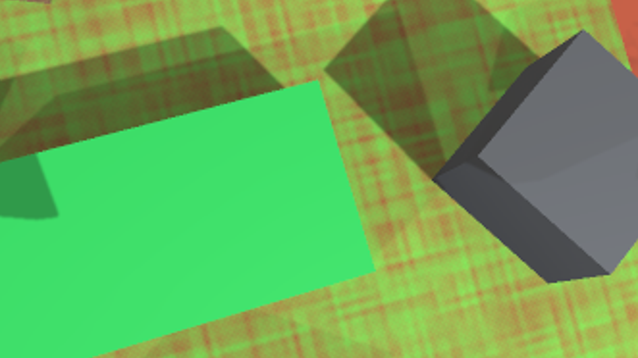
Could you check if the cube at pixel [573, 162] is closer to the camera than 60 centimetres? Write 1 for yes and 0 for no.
1

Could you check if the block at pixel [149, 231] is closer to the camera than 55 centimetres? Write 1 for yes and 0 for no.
1

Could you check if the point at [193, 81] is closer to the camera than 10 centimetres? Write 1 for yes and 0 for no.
0

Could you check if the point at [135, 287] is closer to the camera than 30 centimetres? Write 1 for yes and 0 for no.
1

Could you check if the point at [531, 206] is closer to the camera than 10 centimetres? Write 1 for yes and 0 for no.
0

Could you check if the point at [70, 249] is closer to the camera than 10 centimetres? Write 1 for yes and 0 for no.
0

